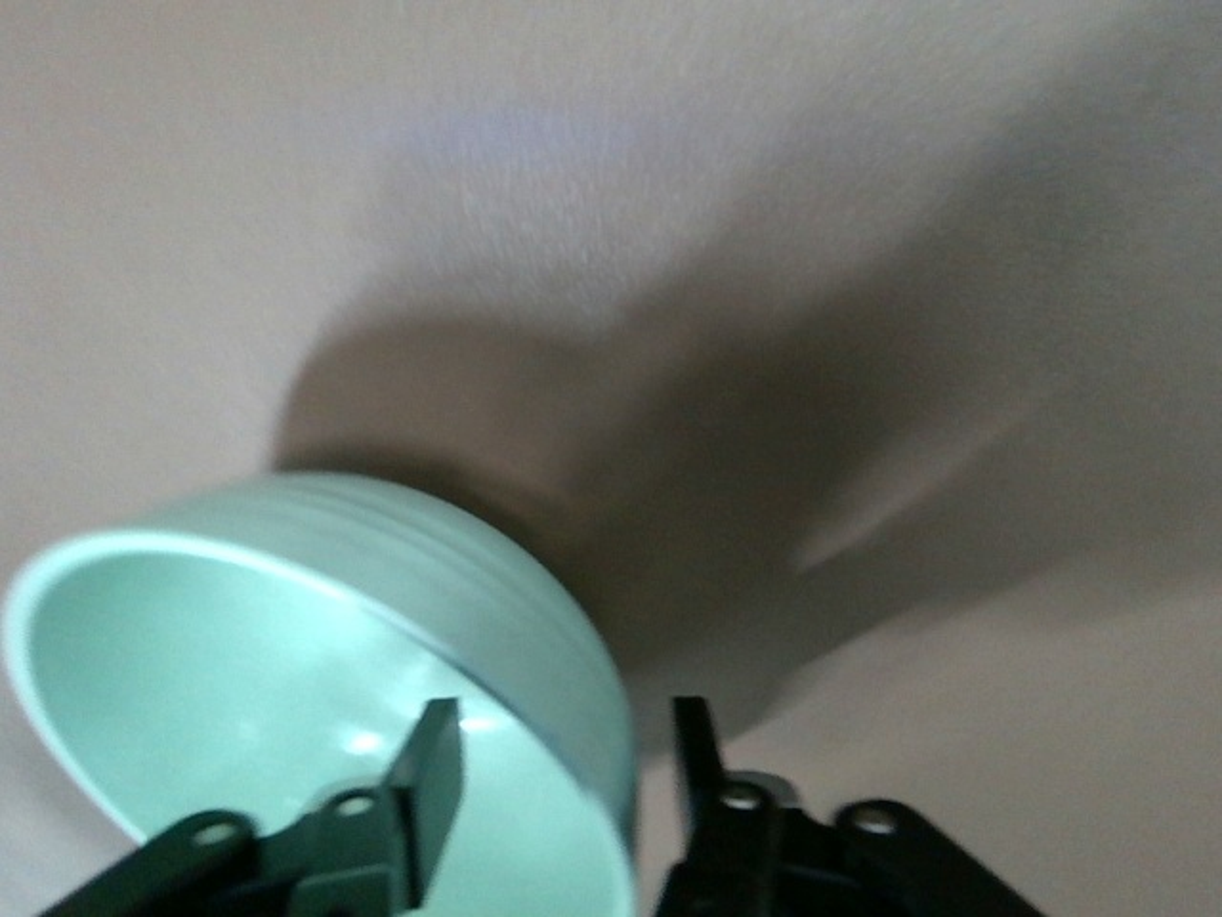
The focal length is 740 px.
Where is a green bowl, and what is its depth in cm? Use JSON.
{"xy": [239, 648], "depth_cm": 18.1}
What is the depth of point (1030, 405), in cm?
12.3
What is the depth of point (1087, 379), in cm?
11.9
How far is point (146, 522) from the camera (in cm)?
11.5
